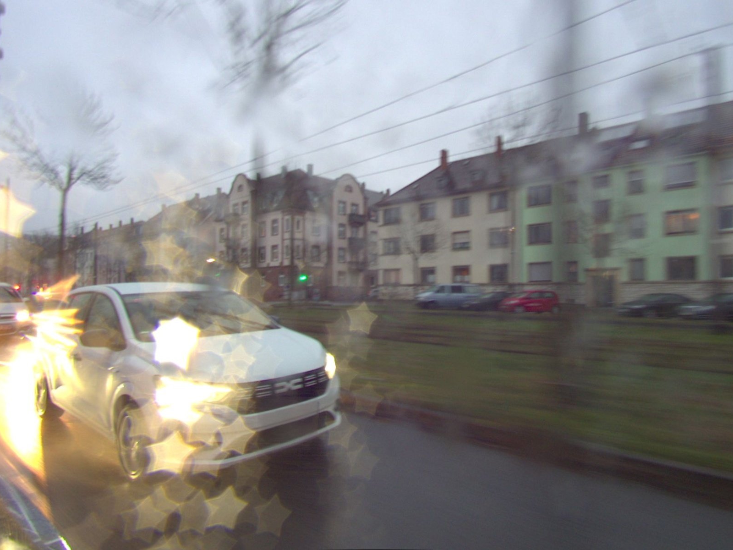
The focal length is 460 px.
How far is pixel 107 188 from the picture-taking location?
17396 mm

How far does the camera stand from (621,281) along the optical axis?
32.9 metres

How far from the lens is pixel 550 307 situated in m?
27.3

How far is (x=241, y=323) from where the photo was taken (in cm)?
520

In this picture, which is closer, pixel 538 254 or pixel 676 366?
pixel 676 366

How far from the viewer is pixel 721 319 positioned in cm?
1300

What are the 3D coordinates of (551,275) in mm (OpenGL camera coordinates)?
(14983, -35, -36501)

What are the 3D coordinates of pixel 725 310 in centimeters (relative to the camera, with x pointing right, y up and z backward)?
(1041, -101, -1295)

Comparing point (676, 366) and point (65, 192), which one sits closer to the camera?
point (676, 366)

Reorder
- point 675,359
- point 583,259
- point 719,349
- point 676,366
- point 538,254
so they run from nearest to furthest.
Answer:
1. point 676,366
2. point 675,359
3. point 719,349
4. point 583,259
5. point 538,254

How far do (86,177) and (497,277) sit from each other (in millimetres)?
31895

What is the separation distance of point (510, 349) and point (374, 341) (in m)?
3.04

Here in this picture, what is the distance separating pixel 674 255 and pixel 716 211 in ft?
68.4

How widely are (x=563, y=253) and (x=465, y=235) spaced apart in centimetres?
925

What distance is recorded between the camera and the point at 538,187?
3752cm

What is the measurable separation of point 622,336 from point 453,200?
3194 centimetres

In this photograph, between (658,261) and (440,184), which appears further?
(440,184)

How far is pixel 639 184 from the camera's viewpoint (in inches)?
1265

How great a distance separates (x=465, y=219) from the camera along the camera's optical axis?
42.1m

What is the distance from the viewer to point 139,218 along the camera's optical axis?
122 ft

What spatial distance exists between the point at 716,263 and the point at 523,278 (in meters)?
25.2

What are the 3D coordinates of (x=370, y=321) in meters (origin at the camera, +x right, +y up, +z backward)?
(0.17, -1.79, -18.07)

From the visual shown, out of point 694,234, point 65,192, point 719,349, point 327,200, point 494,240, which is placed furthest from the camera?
point 327,200
